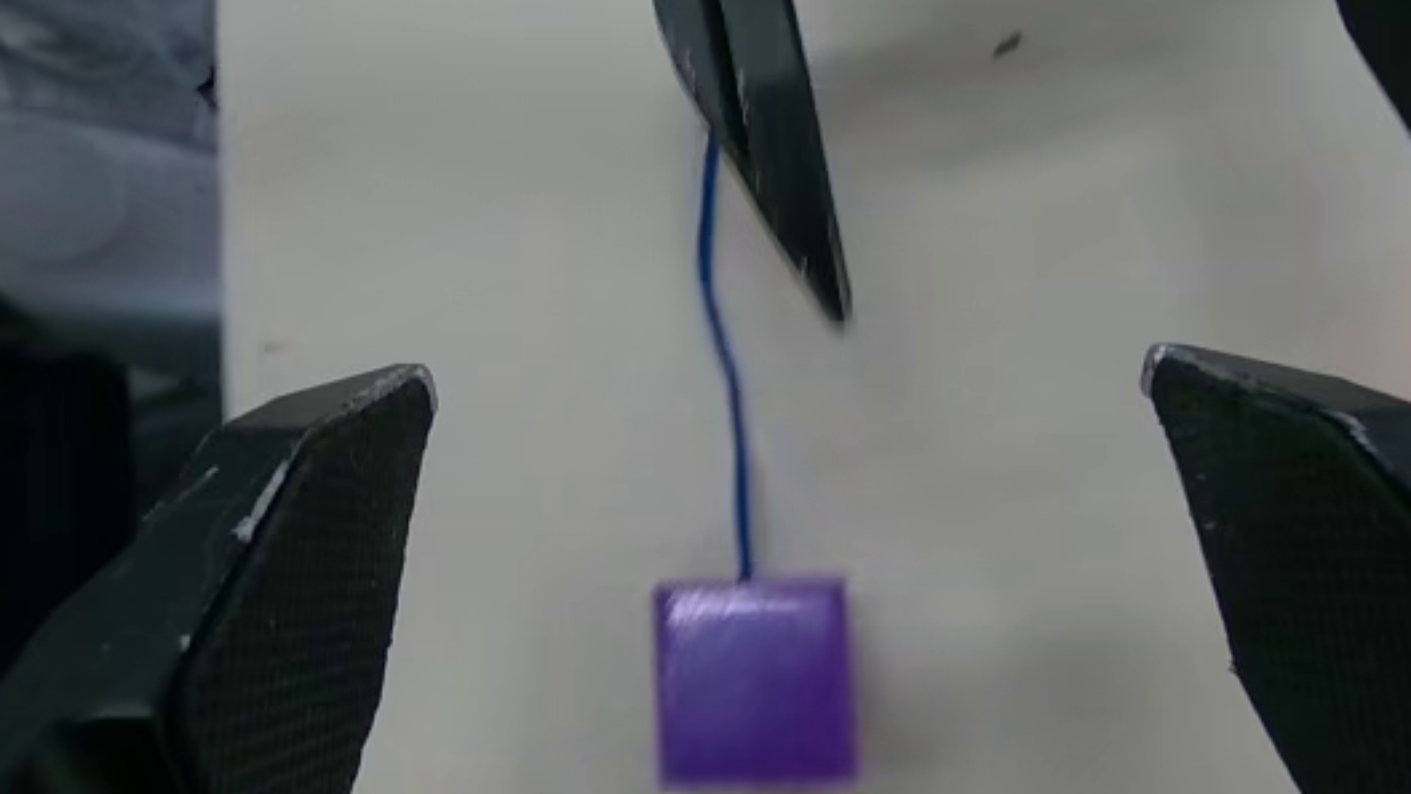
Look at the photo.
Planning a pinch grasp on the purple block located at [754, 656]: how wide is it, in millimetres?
Approximately 27 mm.
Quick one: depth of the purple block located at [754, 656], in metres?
Roughly 0.146 m from the viewpoint.
